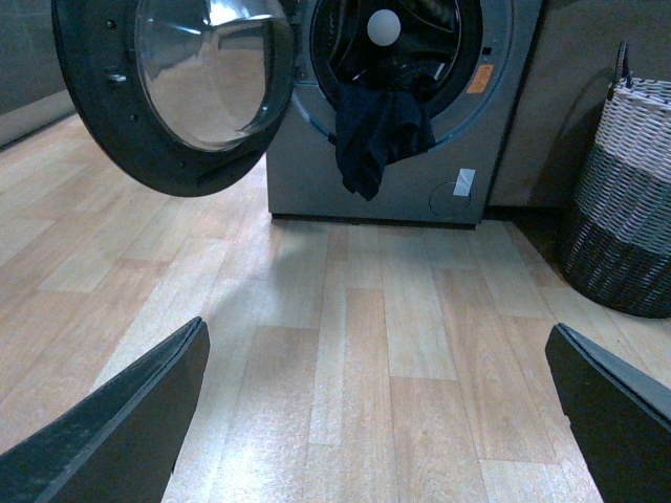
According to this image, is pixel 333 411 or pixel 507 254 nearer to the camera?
pixel 333 411

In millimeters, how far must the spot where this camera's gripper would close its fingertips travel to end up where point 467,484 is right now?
621

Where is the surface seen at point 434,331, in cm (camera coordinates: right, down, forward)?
(21.2, 15.7, 89.0)

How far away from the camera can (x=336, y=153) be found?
1.022m

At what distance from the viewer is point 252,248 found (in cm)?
110.4

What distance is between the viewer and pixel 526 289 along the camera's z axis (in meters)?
1.037

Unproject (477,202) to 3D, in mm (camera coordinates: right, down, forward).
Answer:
(395, -153, 1158)

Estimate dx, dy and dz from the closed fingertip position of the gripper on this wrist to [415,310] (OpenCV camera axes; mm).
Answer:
(171, 100, 840)

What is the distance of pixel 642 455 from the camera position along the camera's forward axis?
7.5 centimetres

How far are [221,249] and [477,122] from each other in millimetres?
718

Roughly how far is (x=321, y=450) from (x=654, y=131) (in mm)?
873

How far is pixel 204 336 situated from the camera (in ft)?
0.333

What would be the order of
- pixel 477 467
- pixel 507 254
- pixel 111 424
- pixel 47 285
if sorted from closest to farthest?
pixel 111 424, pixel 477 467, pixel 47 285, pixel 507 254

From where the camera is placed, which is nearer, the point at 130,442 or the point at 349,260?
the point at 130,442

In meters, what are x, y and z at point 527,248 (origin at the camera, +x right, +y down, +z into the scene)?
(0.561, -0.026, 1.212)

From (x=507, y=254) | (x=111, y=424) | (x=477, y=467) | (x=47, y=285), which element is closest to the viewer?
(x=111, y=424)

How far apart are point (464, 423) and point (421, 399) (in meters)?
0.080

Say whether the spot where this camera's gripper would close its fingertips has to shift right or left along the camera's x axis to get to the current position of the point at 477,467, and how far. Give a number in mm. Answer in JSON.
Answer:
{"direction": "right", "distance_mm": 206}

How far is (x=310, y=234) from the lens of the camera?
1188 millimetres

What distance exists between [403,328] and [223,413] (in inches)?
15.75

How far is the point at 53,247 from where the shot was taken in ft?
3.429

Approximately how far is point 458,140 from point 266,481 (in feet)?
2.831

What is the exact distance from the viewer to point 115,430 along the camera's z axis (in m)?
0.067

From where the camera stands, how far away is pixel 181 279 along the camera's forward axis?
0.978 metres

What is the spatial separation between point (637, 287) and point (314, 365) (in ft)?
2.463

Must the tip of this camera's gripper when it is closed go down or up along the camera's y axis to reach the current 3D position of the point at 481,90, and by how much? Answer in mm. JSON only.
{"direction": "up", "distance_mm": 410}

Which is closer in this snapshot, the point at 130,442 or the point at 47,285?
the point at 130,442
